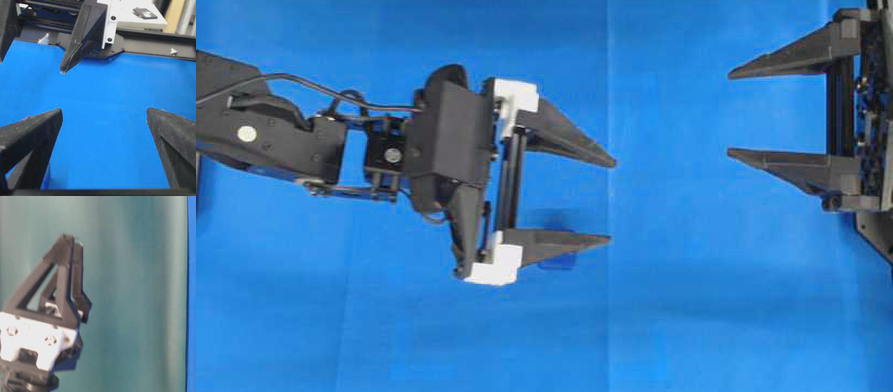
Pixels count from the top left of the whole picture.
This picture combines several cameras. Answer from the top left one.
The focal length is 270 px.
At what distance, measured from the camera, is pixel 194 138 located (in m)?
0.09

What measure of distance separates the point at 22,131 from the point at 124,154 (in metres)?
0.42

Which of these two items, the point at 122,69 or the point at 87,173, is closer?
the point at 87,173

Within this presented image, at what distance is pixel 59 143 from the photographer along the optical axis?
0.51 meters

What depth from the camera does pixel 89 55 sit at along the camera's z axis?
0.74 m

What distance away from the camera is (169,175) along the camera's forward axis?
12.2cm

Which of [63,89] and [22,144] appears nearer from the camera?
[22,144]

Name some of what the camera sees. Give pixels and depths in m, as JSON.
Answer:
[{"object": "black rail", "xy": [159, 47], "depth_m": 0.841}]

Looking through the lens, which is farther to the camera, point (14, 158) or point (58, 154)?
point (58, 154)

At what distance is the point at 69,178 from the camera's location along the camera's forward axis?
448 mm

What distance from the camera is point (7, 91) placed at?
1.979ft

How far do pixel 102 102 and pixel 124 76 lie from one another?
0.12m

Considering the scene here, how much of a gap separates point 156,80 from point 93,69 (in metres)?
0.17

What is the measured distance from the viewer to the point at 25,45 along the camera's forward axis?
30.11 inches

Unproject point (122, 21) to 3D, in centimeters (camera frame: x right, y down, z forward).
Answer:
(10.0, -31.1, 107.7)

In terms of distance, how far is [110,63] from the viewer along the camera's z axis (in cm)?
73.7

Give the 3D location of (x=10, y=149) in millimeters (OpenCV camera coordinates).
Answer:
(-30, 18, 92)

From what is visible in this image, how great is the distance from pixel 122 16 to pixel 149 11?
0.15 meters
